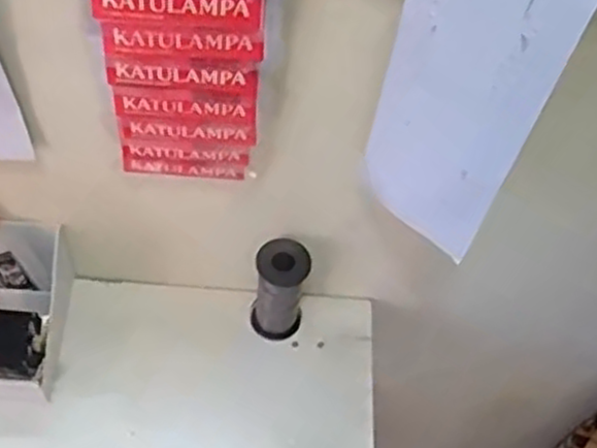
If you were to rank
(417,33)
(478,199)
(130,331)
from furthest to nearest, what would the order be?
(130,331)
(478,199)
(417,33)

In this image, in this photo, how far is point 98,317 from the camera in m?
0.773

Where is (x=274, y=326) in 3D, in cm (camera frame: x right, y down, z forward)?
(-2.4, 10.2, 78.0)

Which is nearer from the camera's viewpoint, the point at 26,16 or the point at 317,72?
the point at 26,16

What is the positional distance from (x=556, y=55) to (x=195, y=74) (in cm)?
21.7

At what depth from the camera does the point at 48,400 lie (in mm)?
727

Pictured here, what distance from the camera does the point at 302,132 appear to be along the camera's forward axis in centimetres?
61.9

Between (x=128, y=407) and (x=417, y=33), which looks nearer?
(x=417, y=33)

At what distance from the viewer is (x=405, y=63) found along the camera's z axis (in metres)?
0.494

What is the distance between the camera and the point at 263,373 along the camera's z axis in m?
0.764

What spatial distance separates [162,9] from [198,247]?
35.6 centimetres

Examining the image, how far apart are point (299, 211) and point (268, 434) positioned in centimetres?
21.4

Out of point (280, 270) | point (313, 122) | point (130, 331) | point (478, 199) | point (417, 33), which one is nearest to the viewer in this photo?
point (417, 33)

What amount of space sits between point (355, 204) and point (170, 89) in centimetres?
21.1

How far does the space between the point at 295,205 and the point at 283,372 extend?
17.5cm

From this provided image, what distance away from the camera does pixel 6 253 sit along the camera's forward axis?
2.321ft

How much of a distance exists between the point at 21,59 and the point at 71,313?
0.313m

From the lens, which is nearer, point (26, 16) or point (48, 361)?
point (26, 16)

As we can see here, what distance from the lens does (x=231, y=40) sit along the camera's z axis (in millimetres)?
475

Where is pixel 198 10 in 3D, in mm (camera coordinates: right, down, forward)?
(-58, -123, 451)

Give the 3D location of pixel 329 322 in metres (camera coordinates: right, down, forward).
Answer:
(0.030, 0.100, 0.796)

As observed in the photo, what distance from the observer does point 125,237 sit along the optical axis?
29.97 inches

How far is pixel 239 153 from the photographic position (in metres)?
0.593
